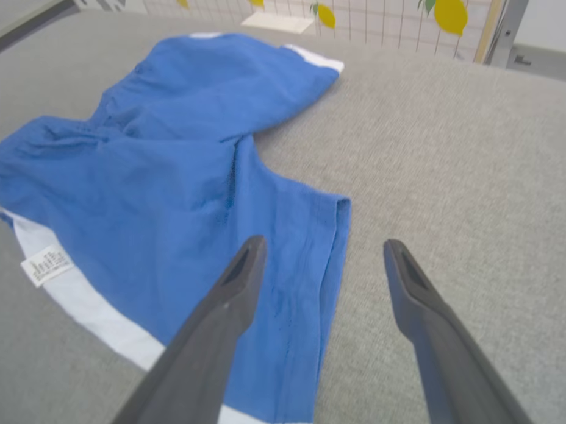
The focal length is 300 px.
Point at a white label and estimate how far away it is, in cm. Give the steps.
Pixel: (48, 264)
Edges: (28, 275), (66, 254)
Size in the image = √((66 − 28)² + (275 − 254)²) = 43 px
True size ≈ 3.1 cm
Distance = focal length × true size ÷ size in the image = 300 × 3.1 ÷ 43 = 21.6 cm
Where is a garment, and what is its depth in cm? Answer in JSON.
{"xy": [140, 184], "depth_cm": 21.3}
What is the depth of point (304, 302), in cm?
17.8
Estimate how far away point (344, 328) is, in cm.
17.3
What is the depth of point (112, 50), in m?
0.415
